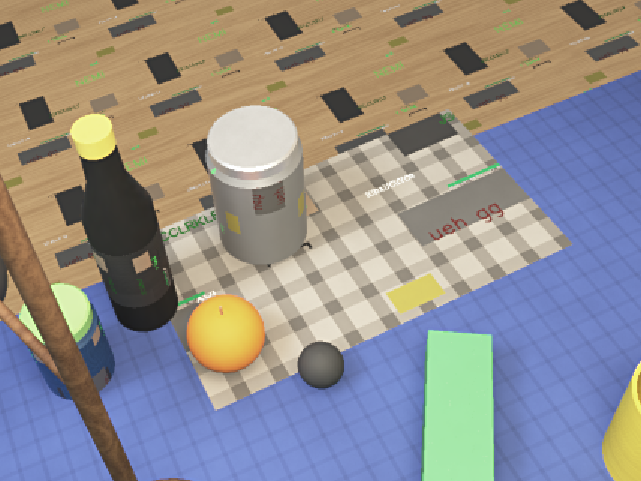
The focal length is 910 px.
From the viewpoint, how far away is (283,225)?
822mm

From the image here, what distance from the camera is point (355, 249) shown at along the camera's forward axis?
873mm

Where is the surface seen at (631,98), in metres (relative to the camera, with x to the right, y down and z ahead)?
(0.323, -0.149, 0.986)

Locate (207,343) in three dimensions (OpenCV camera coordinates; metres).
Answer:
(-0.094, 0.086, 0.752)

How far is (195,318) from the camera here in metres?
0.764

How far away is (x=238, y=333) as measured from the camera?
2.468 feet

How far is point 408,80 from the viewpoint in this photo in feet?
7.716

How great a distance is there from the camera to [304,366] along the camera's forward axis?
760 mm

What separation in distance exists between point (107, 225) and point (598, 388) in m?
0.424

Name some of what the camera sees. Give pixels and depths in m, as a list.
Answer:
- ball (321, 364): 0.754 m
- bottle (123, 231): 0.711 m
- jar (258, 185): 0.771 m

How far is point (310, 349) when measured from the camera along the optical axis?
0.763m

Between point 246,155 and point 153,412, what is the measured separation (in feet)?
0.766

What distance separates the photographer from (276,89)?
7.706 ft

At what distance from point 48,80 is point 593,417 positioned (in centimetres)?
198.0
